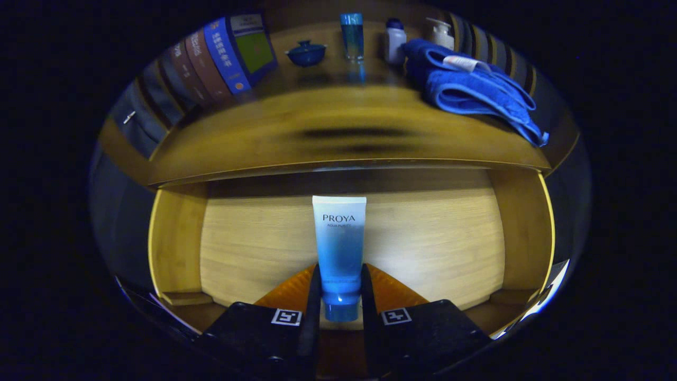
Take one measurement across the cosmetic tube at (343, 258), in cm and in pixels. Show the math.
Physical span ≈ 3.2 cm
Edge pixels: (318, 258), (363, 259)
Span in pixels = √((363 - 318)² + (259 - 258)²) = 45 px
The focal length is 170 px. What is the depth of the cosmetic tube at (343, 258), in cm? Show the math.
Distance = focal length · physical span / span in pixels = 170 · 3.2 / 45 = 12.1 cm
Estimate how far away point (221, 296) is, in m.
0.15
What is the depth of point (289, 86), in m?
0.17
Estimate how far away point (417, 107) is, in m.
0.13
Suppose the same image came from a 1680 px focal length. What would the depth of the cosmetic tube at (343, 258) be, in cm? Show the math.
Distance = focal length · physical span / span in pixels = 1680 · 3.2 / 45 = 119.5 cm
